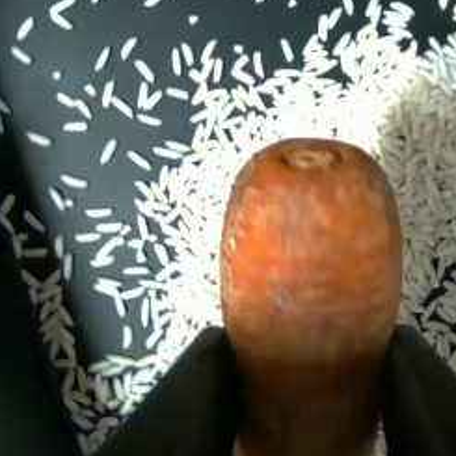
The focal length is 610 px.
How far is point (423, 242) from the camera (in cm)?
16.0
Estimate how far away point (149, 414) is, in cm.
6.5
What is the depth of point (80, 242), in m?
0.16
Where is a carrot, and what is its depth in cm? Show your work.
Location: (309, 235)
Endpoints: (224, 308), (395, 308)
Span in pixels = 395 - 224 = 171 px
Actual span ~ 2.4 cm
Distance = focal length * actual span / span in pixels = 610 * 2.4 / 171 = 8.6 cm
